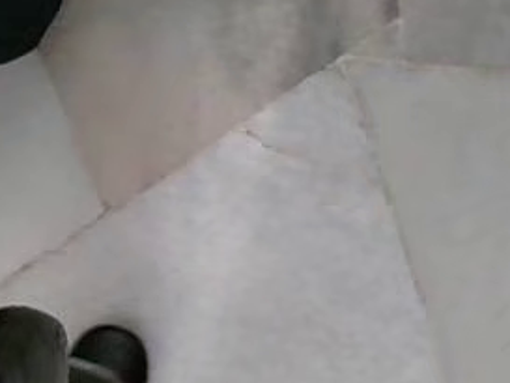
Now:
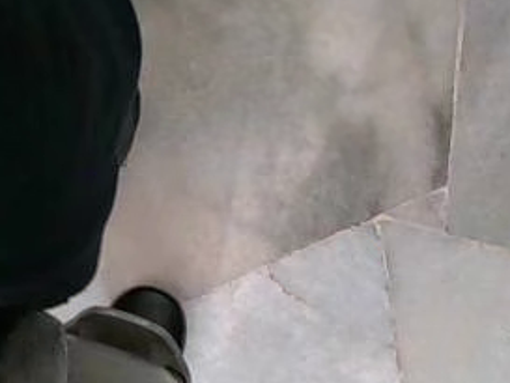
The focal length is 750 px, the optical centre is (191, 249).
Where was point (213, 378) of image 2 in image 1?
[210, 241]
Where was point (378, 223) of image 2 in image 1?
[342, 63]
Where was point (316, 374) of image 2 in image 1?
[310, 220]
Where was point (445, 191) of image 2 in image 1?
[400, 22]
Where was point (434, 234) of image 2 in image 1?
[397, 65]
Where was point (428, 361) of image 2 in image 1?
[415, 189]
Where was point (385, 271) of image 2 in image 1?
[358, 109]
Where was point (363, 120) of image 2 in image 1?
out of view
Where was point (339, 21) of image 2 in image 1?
out of view
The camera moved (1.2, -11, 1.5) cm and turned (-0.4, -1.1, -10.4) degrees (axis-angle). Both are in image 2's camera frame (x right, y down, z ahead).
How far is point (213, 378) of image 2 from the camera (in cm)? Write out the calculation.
In image 1: (210, 241)
Lens distortion: small
With the camera's turn undone = (210, 241) rotated by (0.4, 1.1, 10.4) degrees = (226, 241)
Disparity in y = 241 - 378 = -137 px
Pixels from centre = 241 - 249 = -8 px
Depth = (focal length * move down - pixels from centre * move ahead) / disparity = (750 * (-11) - (-8) * 1.5) / (-137) = (-8250 - (-12)) / (-137) = -8238 / (-137) = 60.1 cm
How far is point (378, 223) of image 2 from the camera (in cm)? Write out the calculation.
In image 1: (342, 63)
Lens distortion: small
With the camera's turn undone = (342, 63) rotated by (0.4, 1.1, 10.4) degrees = (389, 88)
Disparity in y = 88 - 223 = -135 px
Pixels from centre = 88 - 249 = -161 px
Depth = (focal length * move down - pixels from centre * move ahead) / disparity = (750 * (-11) - (-161) * 1.5) / (-135) = (-8250 - (-241.5)) / (-135) = -8008.5 / (-135) = 59.3 cm
